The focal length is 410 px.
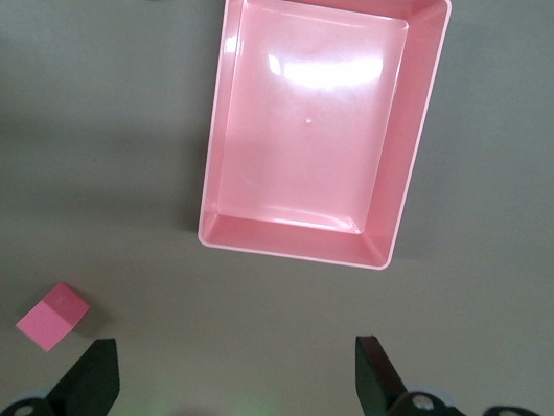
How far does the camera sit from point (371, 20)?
0.52 meters

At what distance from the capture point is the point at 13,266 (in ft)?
1.97

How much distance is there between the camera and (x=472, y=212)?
0.59 meters

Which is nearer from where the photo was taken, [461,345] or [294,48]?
[294,48]

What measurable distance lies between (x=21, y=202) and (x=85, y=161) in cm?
11.7

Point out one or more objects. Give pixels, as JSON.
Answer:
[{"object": "pink bin", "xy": [221, 131]}]

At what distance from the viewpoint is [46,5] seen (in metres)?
0.50

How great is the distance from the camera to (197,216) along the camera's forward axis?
1.923 ft

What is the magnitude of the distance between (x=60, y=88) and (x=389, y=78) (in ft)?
1.45

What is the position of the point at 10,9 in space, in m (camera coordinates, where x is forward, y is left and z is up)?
(0.499, 0.344, 0.256)

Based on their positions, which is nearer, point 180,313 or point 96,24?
point 96,24

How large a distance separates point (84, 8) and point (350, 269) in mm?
514

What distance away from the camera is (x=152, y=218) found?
0.58m

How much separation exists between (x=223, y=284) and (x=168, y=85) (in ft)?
0.99

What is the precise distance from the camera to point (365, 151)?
1.851 ft

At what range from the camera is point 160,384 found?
666 mm

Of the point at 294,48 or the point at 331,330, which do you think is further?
the point at 331,330

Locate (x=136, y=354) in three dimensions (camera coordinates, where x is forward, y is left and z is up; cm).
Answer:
(65.0, 22.7, -23.7)
